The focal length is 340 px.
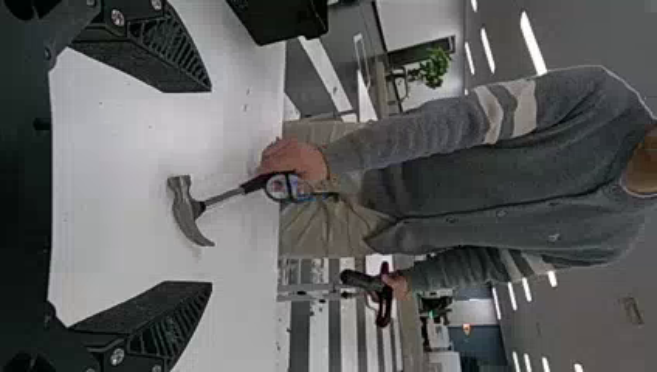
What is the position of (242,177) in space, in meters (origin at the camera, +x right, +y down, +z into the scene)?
(-0.152, -0.012, 0.561)

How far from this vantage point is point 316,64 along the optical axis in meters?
3.817

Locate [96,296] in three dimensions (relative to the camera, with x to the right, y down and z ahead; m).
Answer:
(-0.216, 0.102, 0.303)

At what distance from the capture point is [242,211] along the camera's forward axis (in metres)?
0.546

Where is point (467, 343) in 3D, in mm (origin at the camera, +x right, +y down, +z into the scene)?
(4602, 5485, 11535)

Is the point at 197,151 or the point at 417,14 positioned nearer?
the point at 197,151

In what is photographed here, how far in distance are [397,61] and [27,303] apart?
1043.3 cm

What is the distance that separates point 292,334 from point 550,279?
5.479 meters

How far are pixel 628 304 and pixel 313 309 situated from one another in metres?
3.197

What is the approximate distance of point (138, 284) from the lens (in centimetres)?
34.5

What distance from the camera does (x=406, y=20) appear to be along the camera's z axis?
29.028 ft

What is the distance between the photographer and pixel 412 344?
253.15 inches

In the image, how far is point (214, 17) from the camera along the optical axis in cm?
55.6

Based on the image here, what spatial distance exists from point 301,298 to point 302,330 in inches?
28.71

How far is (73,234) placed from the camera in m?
0.292

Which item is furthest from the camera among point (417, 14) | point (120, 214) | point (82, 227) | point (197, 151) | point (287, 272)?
point (417, 14)

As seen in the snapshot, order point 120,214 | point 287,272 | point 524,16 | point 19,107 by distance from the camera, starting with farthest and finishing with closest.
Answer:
point 524,16 → point 287,272 → point 120,214 → point 19,107

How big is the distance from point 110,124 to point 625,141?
2.887 ft

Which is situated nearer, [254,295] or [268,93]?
[254,295]

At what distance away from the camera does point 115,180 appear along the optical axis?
1.115ft

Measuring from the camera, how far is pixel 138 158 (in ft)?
1.215

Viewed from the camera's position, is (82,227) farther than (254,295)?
No

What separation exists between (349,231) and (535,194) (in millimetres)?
472
